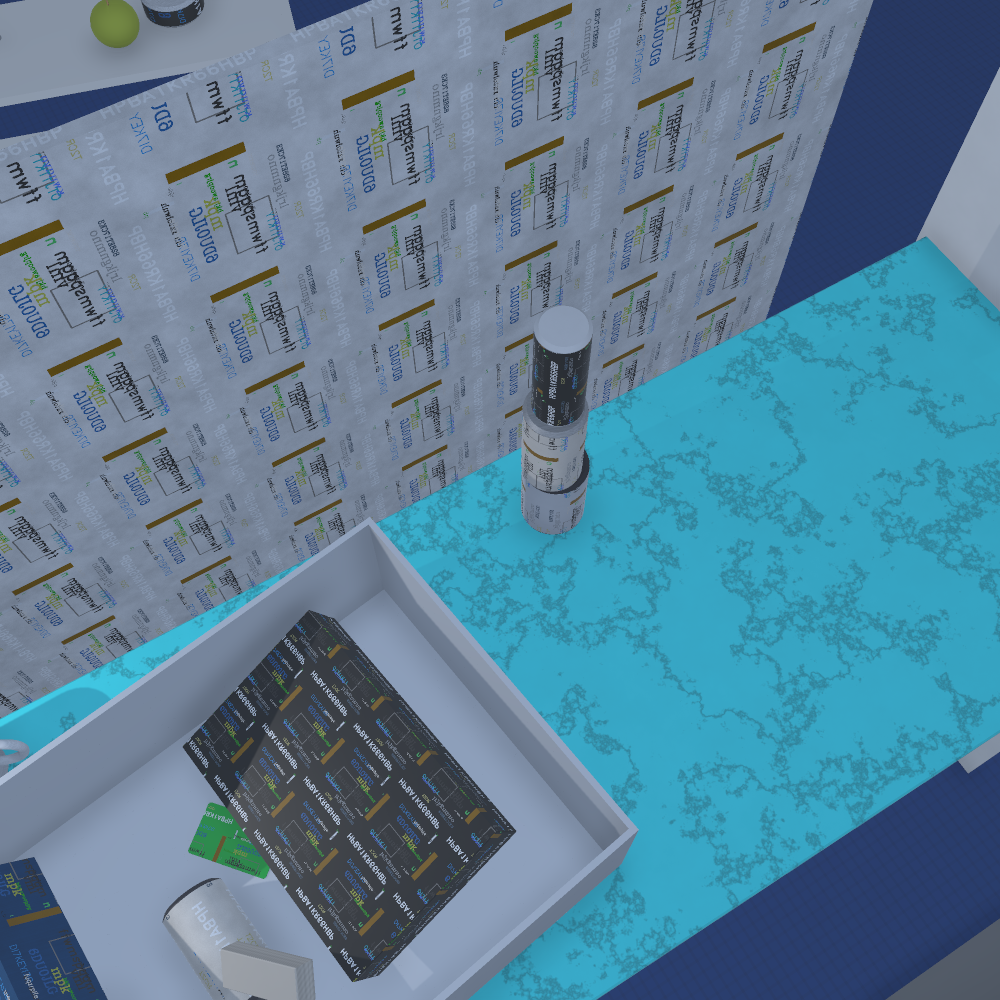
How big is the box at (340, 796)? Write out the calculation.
True size ≈ 29.9 cm
Edges: (242, 682), (439, 911)
Apparent size = sqrt((439 - 242)^2 + (911 - 682)^2) = 302 px
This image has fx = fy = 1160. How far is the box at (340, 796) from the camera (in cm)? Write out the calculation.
Distance = focal length * true size / apparent size = 1160 * 29.9 / 302 = 114.8 cm
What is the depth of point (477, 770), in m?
1.214
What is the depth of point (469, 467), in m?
1.892
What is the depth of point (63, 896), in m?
1.157
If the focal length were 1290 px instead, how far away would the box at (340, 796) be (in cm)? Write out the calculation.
Distance = focal length * true size / apparent size = 1290 * 29.9 / 302 = 127.7 cm
